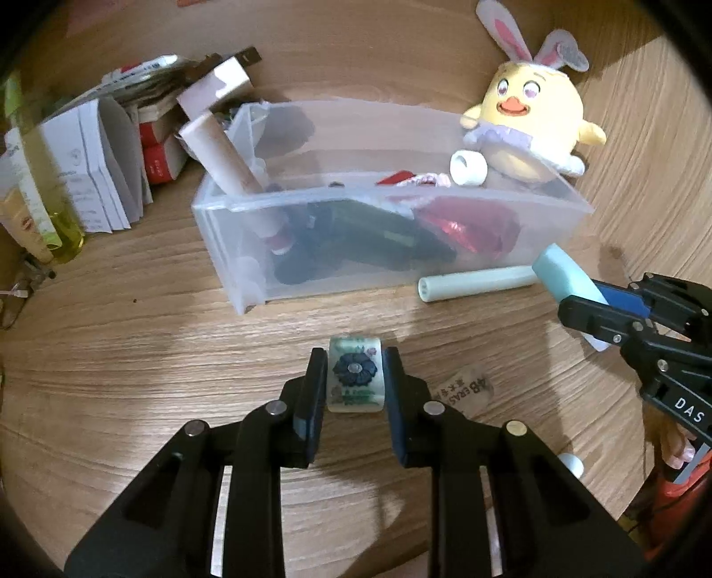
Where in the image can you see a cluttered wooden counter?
(111, 364)

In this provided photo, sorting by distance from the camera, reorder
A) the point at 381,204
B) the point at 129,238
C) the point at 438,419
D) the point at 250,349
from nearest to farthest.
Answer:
the point at 438,419 → the point at 381,204 → the point at 250,349 → the point at 129,238

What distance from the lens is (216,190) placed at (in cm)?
10.0

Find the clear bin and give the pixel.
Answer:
(525,208)

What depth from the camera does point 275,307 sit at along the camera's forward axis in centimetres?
15.8

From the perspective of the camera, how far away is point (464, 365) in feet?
0.473

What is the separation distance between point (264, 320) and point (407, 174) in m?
0.195

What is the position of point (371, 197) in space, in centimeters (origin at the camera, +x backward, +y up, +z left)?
(-10.9, 3.8, -0.6)

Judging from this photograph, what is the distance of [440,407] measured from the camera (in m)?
0.077

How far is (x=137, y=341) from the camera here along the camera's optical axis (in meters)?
0.129

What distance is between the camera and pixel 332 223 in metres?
0.118

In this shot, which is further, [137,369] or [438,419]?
[137,369]

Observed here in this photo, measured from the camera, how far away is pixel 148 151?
0.607ft

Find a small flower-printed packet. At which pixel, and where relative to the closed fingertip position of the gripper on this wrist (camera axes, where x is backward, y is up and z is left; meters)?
(354, 375), offset (0.008, -0.006, 0.000)

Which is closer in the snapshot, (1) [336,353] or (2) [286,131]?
(1) [336,353]

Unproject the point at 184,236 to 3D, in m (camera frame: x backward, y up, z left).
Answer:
(-0.188, 0.041, 0.139)

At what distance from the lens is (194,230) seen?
19.4 centimetres

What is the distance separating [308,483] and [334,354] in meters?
0.065

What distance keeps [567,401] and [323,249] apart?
18.1 centimetres

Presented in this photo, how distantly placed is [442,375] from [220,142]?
154 mm
